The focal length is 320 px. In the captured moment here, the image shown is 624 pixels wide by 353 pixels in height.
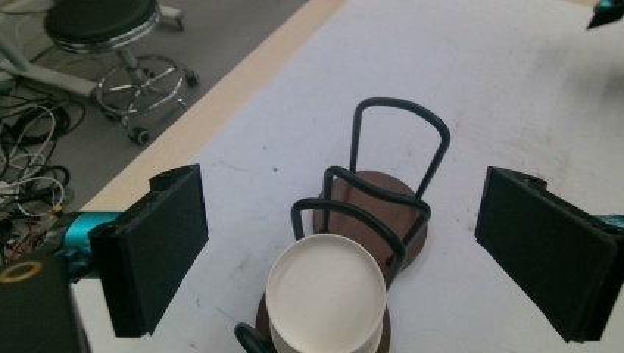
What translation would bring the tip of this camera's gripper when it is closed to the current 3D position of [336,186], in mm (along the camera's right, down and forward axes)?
(15, 2, 208)

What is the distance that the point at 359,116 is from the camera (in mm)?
239

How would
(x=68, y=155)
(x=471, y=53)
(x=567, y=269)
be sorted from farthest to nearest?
(x=68, y=155) > (x=471, y=53) > (x=567, y=269)

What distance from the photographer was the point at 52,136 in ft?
4.10

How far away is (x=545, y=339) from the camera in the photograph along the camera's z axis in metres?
0.25

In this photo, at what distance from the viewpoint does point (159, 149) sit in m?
0.39

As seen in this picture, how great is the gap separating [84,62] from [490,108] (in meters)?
1.73

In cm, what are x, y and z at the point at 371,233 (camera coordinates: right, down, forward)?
(5.5, 5.2, 29.4)

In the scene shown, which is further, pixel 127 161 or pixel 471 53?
pixel 127 161

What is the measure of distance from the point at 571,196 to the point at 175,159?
43.3 cm

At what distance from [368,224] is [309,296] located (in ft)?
0.17

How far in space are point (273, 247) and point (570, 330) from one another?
252 millimetres

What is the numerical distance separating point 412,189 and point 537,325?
15.3cm

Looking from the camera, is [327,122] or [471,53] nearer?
[327,122]

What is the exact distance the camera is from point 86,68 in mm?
1450

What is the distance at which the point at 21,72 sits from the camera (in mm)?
1360

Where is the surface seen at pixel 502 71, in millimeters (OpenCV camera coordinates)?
(256, -142, 427)

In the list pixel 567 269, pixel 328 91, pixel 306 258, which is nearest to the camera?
pixel 567 269

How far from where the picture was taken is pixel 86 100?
1.33 m

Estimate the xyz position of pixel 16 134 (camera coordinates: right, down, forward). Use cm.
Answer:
(-116.7, -16.5, 125.3)

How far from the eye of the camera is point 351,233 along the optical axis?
0.29 meters

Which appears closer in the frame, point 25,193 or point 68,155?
point 25,193

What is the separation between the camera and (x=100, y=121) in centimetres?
128.4

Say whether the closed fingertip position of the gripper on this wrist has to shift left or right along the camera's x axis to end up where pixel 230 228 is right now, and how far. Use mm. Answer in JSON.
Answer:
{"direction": "left", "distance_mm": 89}

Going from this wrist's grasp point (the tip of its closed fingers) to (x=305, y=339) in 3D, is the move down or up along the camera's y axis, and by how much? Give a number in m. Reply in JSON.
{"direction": "down", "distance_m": 0.061}

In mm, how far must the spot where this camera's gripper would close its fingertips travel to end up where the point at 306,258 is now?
54
